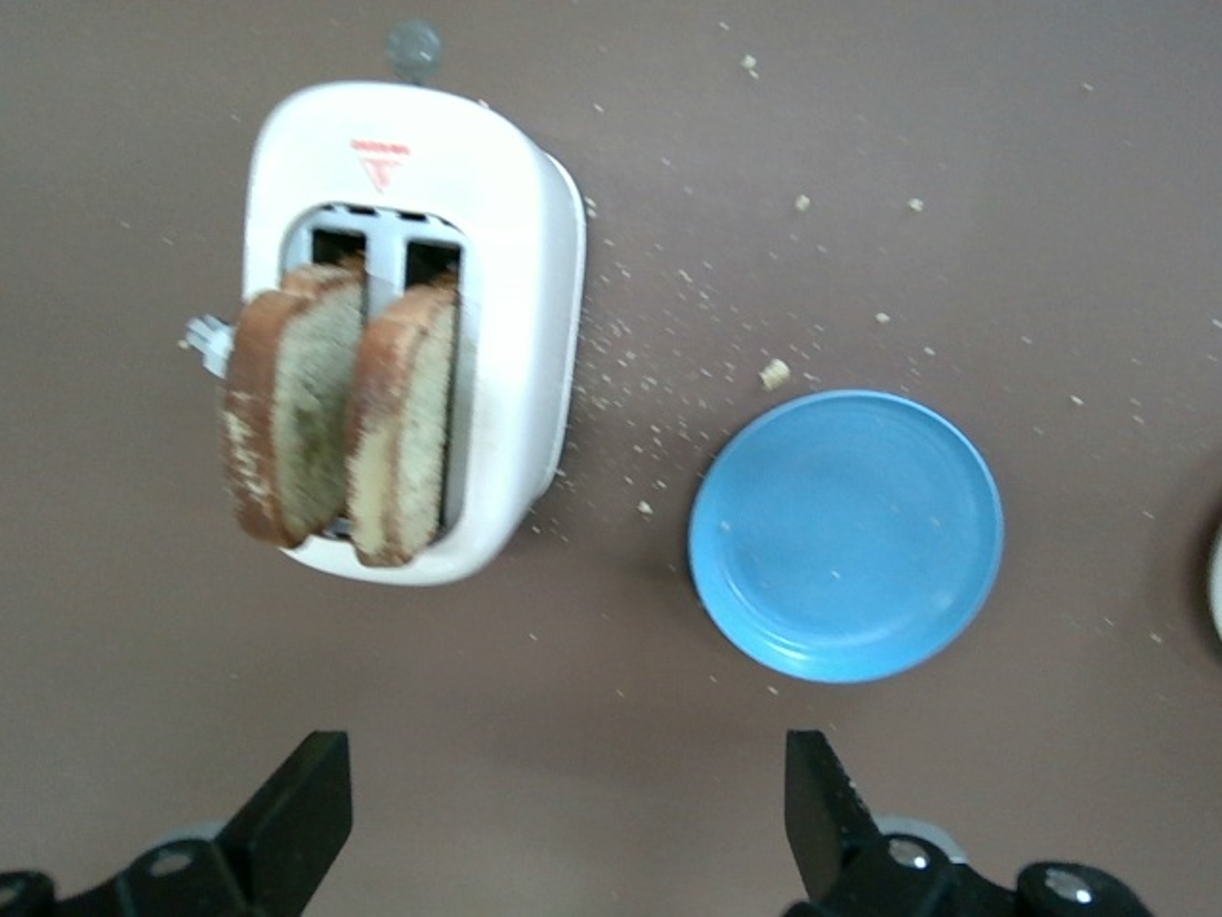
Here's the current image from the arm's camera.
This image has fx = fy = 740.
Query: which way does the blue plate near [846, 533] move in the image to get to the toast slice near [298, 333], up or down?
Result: Up
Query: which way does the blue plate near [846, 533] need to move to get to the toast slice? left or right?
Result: Left
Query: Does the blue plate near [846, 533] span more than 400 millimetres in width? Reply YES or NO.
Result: NO
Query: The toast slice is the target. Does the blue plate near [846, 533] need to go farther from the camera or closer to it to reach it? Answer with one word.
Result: Closer
